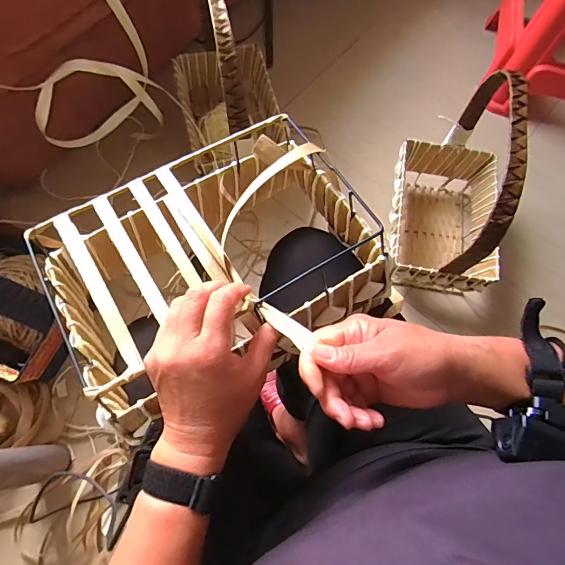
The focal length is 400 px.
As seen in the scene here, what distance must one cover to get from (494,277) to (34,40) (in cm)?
101.5

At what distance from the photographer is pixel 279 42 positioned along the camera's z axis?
4.450 feet

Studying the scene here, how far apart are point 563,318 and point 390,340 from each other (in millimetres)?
950

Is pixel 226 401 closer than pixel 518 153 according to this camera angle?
Yes

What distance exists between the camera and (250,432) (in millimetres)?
466

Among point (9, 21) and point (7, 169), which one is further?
point (7, 169)

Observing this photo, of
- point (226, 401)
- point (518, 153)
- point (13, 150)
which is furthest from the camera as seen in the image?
point (13, 150)

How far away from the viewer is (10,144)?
96.1cm

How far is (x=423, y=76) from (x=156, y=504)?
1.449 m

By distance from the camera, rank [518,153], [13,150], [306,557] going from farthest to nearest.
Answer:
1. [13,150]
2. [518,153]
3. [306,557]

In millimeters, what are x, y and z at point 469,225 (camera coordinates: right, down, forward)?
(509, -154, 1067)

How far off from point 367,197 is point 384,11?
75.2 cm

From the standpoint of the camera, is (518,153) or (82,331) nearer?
(82,331)

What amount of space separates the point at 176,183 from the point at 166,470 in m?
0.262

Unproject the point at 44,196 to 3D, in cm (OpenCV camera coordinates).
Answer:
(-64.7, -23.6, 112.1)

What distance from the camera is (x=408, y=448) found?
416 mm

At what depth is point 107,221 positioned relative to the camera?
39.9cm

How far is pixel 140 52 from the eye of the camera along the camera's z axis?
0.828m

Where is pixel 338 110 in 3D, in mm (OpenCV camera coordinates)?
(180, -553, 1281)

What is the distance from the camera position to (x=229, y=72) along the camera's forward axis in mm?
726

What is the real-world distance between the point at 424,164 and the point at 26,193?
3.499ft

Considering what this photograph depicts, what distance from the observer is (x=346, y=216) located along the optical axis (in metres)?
0.453

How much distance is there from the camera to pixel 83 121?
3.278 feet
